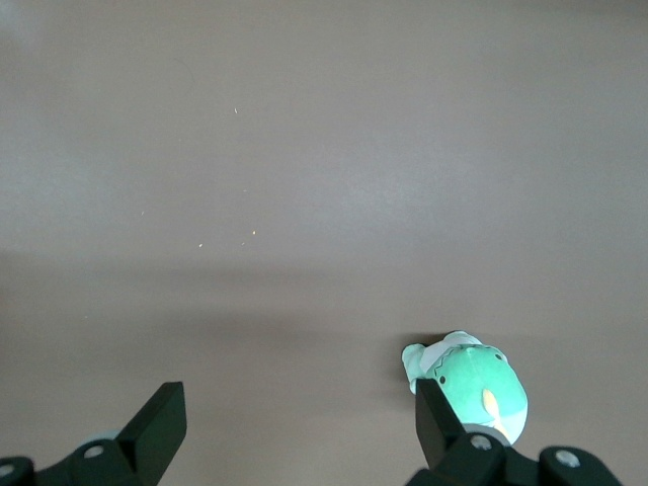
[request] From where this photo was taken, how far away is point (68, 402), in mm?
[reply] 597 mm
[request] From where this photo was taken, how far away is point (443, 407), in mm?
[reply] 124 mm
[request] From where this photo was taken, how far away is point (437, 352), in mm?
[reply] 497 mm
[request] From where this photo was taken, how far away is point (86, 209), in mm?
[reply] 581 mm
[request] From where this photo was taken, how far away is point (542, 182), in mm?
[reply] 567 mm
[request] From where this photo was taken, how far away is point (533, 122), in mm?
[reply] 563 mm
